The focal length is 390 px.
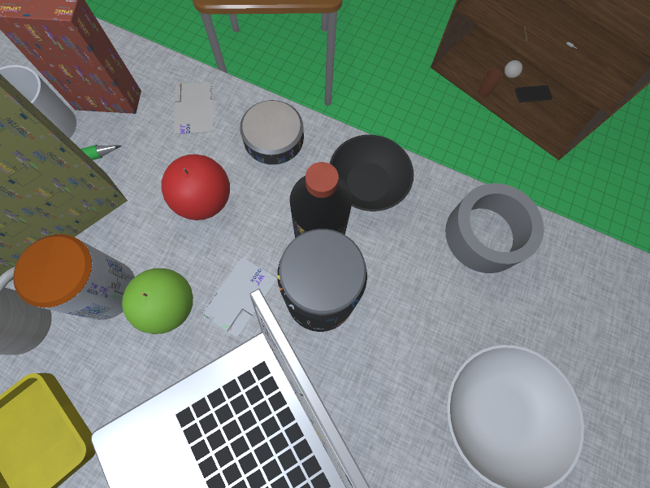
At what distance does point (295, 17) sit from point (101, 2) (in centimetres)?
85.0

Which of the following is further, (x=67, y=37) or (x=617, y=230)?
(x=617, y=230)

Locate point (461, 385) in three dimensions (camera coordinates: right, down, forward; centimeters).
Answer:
(15.6, 16.1, 44.6)

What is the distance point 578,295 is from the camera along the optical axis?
49.6 cm

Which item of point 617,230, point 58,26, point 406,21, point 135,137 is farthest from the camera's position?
point 406,21

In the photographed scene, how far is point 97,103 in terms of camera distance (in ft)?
1.778

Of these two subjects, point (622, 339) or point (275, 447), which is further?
point (622, 339)

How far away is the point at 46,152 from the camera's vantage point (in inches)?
15.01

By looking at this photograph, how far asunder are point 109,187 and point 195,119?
0.157 m

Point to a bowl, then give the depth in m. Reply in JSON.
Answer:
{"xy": [374, 172], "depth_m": 0.538}

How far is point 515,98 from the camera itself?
1596 millimetres

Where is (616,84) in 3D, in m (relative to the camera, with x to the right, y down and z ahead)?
(0.959, -0.526, 1.282)

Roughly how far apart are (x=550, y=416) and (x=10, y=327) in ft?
1.954

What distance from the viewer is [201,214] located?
0.469 m

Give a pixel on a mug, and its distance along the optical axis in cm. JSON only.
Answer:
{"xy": [19, 320], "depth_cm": 41.9}

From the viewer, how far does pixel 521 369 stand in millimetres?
455

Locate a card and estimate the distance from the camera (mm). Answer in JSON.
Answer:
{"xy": [236, 297], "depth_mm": 484}

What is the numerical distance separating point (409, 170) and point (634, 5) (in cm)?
100.0

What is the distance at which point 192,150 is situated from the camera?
54.5 cm

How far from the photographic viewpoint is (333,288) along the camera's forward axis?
34.1cm
